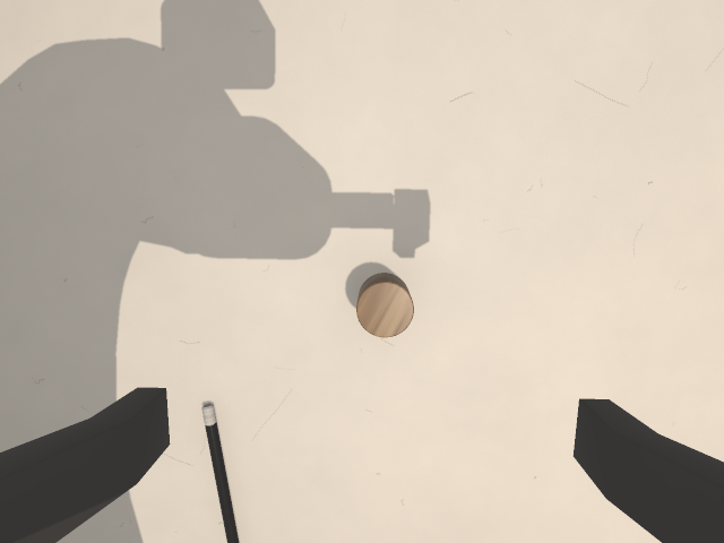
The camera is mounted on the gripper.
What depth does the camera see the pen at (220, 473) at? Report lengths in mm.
About 268 mm.
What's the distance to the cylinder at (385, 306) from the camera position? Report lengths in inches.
Around 8.9 in.
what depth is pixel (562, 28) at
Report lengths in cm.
The depth is 22.8 cm.
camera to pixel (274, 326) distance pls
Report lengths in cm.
Approximately 25.9 cm.
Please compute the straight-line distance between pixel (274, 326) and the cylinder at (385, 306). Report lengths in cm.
They're about 7.5 cm apart.
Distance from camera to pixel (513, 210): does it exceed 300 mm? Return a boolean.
false
